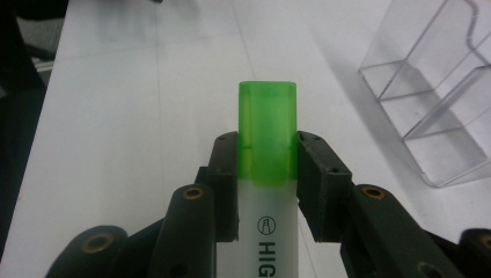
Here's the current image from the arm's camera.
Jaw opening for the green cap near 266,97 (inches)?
0.8in

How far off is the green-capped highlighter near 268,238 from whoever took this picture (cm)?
8.4cm

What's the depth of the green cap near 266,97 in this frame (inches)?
3.6in

